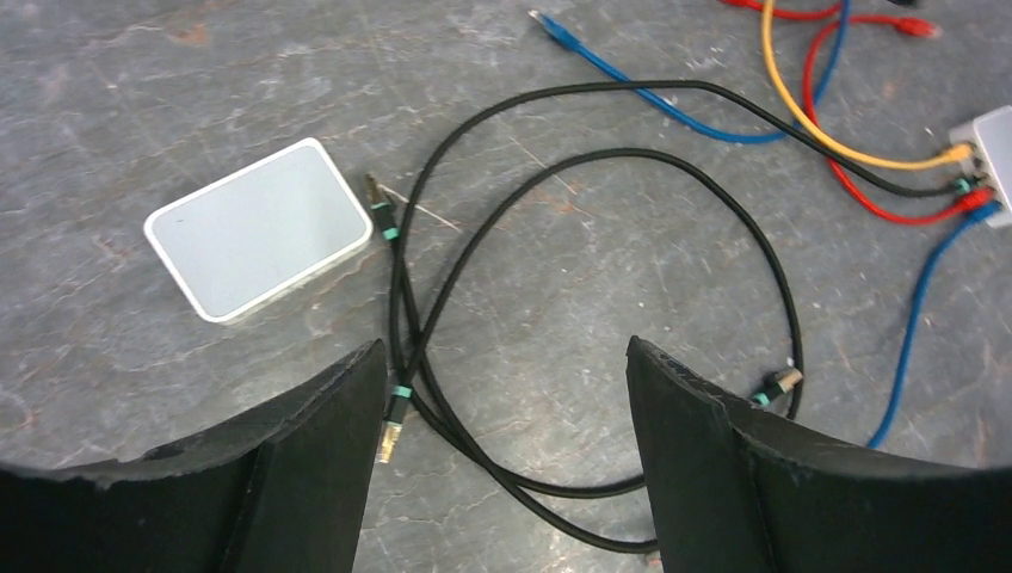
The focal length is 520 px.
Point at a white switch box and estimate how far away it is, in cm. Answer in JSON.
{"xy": [257, 229], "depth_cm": 28.5}
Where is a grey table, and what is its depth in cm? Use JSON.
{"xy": [143, 72], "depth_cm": 30.3}
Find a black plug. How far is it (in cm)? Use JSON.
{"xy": [378, 205], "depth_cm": 31.8}
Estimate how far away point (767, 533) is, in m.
0.068
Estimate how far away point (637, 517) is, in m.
0.347
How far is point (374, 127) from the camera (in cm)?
33.7
